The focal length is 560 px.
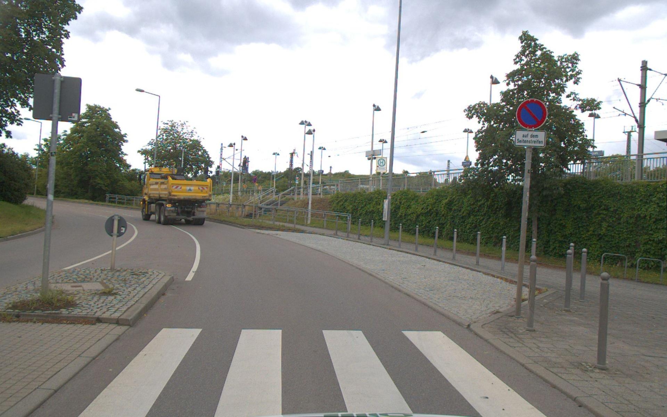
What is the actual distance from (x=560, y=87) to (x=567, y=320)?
19797mm

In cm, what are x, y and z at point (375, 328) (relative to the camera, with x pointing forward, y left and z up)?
(719, -47, -151)

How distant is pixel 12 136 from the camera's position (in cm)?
3154

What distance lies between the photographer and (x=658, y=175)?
22.6m

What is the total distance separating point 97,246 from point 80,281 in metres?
9.19

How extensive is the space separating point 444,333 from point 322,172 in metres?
68.7

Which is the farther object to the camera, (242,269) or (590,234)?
(590,234)

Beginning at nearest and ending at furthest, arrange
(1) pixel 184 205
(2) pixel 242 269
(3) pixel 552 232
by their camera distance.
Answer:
(2) pixel 242 269
(3) pixel 552 232
(1) pixel 184 205

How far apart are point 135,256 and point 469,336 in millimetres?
11347

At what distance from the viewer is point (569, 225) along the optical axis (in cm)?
2455

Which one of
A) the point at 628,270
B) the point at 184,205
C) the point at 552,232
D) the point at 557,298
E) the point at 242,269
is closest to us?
the point at 557,298

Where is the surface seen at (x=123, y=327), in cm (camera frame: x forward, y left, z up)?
(694, 266, -144)

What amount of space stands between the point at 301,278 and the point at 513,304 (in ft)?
15.1

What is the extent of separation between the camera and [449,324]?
7396mm

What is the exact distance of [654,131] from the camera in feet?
118

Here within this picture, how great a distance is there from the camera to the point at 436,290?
33.7ft

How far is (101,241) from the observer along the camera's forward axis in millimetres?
20301

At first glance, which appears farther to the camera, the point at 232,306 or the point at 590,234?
the point at 590,234

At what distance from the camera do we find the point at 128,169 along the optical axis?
2840 inches

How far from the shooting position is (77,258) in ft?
48.0

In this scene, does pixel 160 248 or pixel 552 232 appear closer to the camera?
pixel 160 248

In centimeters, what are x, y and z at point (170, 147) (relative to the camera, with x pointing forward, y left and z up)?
(6040, 1810, 590)

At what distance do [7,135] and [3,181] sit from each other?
14.2 ft
